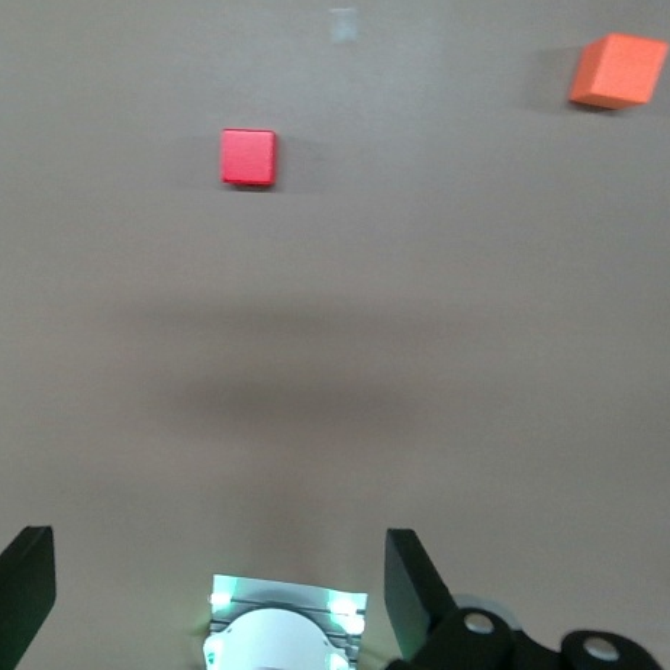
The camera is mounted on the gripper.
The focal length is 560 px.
Does the red block measure wider than 9 cm across?

No

The orange cube — depth?

48.6 cm

In this picture, how far from the camera is the red block?

52.8 cm

